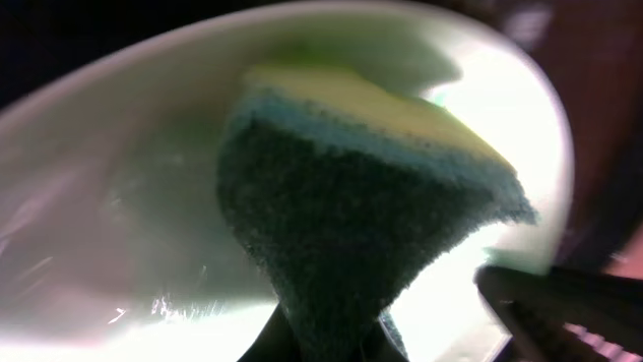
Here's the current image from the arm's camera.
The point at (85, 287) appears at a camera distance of 9 cm.
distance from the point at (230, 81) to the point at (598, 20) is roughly 13 cm
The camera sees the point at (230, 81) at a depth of 7 cm.
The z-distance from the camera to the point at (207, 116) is 8 cm.
